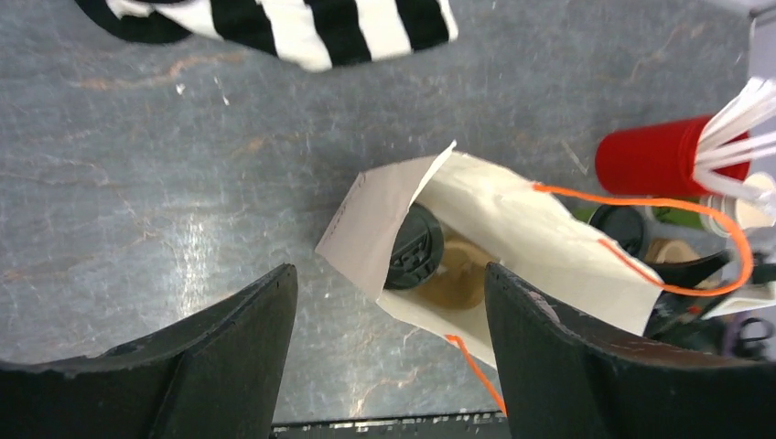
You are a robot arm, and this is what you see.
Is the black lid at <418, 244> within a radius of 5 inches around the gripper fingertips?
No.
